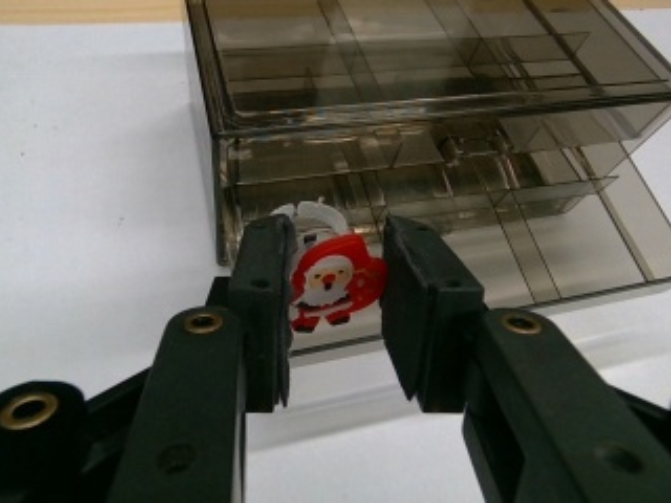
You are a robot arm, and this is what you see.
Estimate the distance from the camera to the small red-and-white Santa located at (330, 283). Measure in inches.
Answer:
4.0 inches
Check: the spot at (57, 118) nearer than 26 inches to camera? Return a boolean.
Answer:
true
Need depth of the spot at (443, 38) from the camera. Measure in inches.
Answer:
10.6 inches
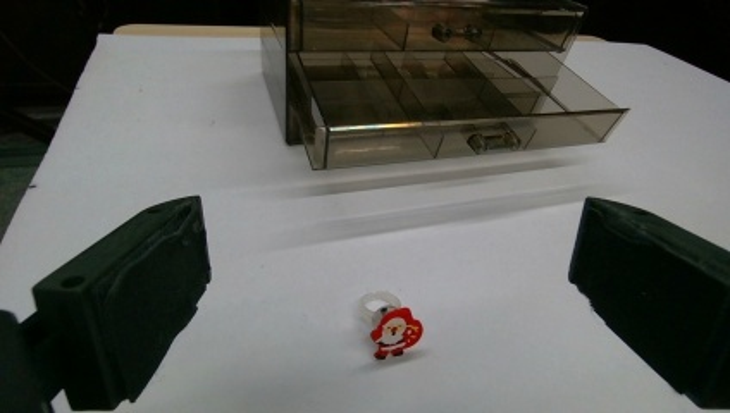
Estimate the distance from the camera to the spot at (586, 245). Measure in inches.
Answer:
3.5 inches
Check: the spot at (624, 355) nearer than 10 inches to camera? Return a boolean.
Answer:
true
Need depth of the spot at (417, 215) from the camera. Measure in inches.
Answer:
9.6 inches
